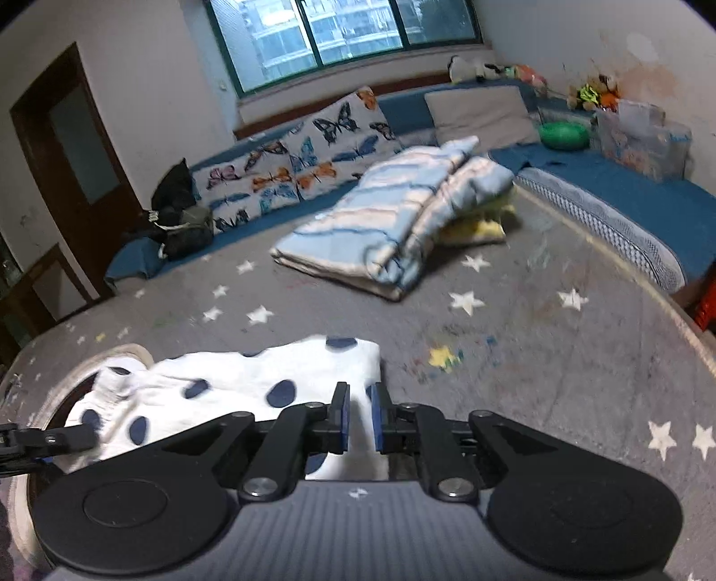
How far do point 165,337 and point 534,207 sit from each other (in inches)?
18.19

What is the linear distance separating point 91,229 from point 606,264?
3.071m

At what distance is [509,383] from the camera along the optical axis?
0.188 m

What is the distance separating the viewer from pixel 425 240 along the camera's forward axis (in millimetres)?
274

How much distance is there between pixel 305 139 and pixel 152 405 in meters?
1.694

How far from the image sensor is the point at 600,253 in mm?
248

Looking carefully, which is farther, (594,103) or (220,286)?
(594,103)

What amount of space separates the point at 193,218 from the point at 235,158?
0.448 m

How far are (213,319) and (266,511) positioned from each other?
331 mm

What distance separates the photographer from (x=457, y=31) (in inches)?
75.02

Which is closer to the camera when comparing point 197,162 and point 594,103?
point 594,103

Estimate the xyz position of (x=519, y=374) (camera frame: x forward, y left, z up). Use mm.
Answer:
(190, -103, -41)

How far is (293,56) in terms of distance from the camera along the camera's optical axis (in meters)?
1.996

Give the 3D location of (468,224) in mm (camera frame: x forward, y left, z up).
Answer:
(301, -108, 82)

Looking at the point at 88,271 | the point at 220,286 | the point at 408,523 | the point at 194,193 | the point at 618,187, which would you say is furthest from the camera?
the point at 88,271

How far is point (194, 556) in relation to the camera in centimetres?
3.9

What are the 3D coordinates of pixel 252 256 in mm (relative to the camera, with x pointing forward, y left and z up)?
(444, 144, 74)

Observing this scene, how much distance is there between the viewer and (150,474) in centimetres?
4.9

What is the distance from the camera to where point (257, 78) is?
81.23 inches

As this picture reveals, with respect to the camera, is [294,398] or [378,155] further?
[378,155]

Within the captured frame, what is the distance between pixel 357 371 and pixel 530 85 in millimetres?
2172

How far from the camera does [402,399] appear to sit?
20.5 cm

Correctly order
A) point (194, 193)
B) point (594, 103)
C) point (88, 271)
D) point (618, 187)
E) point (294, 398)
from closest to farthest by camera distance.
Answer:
point (294, 398) < point (618, 187) < point (594, 103) < point (194, 193) < point (88, 271)
